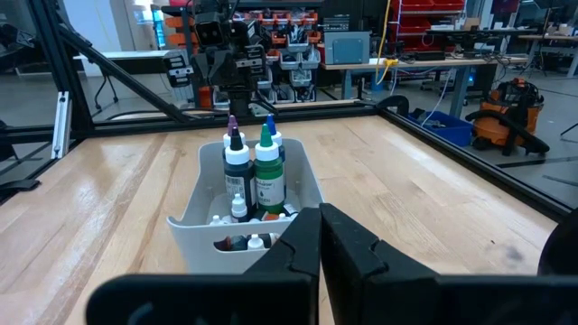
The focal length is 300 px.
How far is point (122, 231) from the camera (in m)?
0.361
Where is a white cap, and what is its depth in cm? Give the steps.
Pixel: (239, 207)
Edges: (239, 193), (239, 217)
Size in pixels = 217 - 193 = 24 px
True size ≈ 2.7 cm
Distance = focal length × true size / size in pixels = 300 × 2.7 / 24 = 33.8 cm
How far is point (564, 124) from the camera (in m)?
3.170
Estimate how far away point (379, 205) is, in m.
0.406
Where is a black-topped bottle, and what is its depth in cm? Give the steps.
Pixel: (239, 167)
Edges: (225, 172), (254, 170)
Size in pixels = √((254 - 225)² + (172 - 170)²) = 29 px
True size ≈ 3.3 cm
Distance = focal length × true size / size in pixels = 300 × 3.3 / 29 = 34.1 cm
